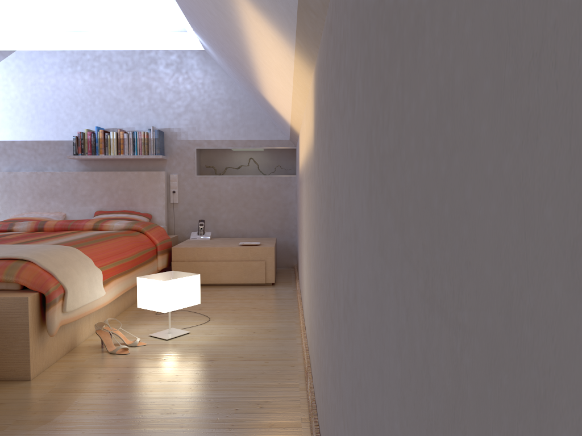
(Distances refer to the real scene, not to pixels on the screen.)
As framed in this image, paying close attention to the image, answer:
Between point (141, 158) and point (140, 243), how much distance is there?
58.2 inches

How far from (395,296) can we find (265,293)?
11.4 feet

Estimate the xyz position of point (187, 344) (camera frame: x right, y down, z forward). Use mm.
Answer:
(-538, 660, 2630)

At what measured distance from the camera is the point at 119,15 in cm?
453

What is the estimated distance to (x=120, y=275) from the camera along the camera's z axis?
308cm

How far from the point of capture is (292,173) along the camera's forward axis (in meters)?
5.41

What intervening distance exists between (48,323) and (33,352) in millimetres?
130

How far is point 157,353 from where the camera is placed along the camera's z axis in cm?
248

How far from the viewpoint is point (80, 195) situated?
5006 mm

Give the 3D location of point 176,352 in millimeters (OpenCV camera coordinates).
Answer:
(-568, 667, 2501)

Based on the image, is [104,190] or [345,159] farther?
[104,190]

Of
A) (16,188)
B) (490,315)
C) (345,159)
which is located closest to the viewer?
(490,315)

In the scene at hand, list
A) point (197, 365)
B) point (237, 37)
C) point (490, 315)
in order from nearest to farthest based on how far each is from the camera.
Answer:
point (490, 315), point (197, 365), point (237, 37)

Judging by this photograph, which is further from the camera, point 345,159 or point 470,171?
point 345,159

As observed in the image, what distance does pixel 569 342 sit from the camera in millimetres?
181

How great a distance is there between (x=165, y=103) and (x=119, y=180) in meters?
0.89

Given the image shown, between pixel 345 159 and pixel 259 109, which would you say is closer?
pixel 345 159

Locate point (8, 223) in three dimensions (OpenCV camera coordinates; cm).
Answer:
(-225, 5, 402)

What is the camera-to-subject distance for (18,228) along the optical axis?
13.1 feet

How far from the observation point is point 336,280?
103cm

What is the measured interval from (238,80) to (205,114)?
655mm

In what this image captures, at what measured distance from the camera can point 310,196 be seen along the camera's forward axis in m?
2.18

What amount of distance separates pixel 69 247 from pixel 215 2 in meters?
1.50
